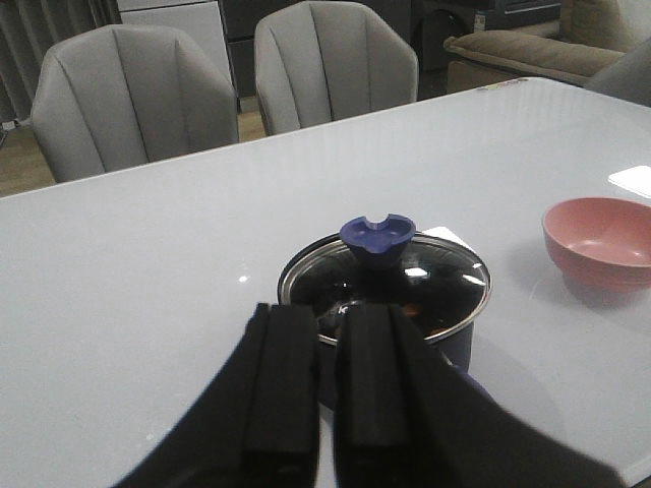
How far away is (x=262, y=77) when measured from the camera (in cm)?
125.9

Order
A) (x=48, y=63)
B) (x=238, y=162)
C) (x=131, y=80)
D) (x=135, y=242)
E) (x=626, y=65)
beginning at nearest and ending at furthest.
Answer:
(x=135, y=242) → (x=238, y=162) → (x=626, y=65) → (x=48, y=63) → (x=131, y=80)

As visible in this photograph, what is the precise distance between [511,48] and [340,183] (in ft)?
3.871

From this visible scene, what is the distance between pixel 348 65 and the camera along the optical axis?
1.399 metres

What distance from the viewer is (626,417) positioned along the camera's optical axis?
386mm

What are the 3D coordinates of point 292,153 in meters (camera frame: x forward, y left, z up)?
(0.885, 0.060, 0.122)

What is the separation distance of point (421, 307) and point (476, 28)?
184.5 cm

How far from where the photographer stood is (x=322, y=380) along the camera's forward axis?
0.369 meters

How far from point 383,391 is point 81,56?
4.294ft

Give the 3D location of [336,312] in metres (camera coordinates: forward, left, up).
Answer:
(0.378, -0.007, -0.069)

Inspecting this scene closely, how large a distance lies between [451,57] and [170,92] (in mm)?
1088

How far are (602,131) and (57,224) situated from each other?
88.2 centimetres

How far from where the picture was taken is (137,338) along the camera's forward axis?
1.683ft

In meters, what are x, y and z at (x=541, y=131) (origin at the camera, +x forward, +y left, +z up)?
(0.875, -0.375, 0.157)

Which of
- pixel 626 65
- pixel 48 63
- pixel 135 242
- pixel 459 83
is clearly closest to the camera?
pixel 135 242

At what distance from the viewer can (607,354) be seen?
44.0 cm

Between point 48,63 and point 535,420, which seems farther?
point 48,63

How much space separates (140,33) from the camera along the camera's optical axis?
124.0cm

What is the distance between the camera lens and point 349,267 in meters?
0.425

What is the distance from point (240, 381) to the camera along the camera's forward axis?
0.280 feet

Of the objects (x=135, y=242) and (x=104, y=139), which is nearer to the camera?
(x=135, y=242)

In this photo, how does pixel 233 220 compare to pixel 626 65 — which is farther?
pixel 626 65
